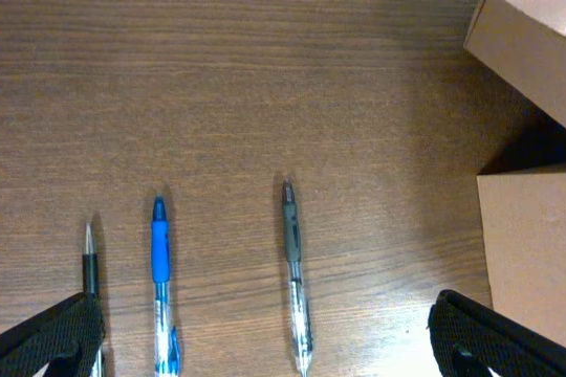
which way to nudge the arm for the blue pen near [167, 347], left or right
Options: left | right
-> left
which way to nudge the arm for the box near [537, 38], left or right
Options: right | left
-> right
How far above or below the gripper's pointing line is the box near [537, 38] in the wrist camera image?
Options: up: 0.065 m | down: 0.065 m
-> up: 0.065 m
How far is the blue pen near [167, 347] from where the picture was taken?
Options: 0.447 m | 0.230 m
-> 0.230 m
how far do the fingers have to go forward to get to the box near [537, 38]
Options: 0.081 m | 0.526 m | 0.151 m | 0.282 m
-> 0.151 m
How much higher or lower than the tool line is the blue pen near [167, 347], as seen by the wrist camera?
Options: down: 0.126 m | up: 0.126 m
-> down: 0.126 m
